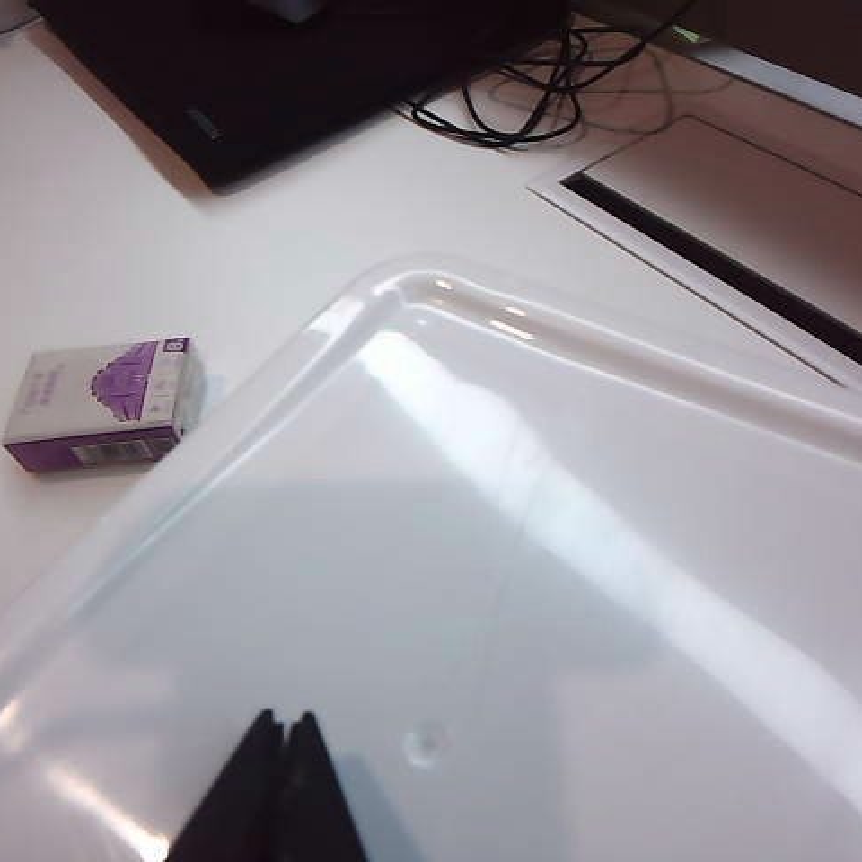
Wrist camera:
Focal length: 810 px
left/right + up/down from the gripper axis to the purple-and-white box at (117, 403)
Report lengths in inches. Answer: left 4.0 inches, down 3.5 inches
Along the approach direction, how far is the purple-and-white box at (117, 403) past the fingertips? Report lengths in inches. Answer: about 9.2 inches
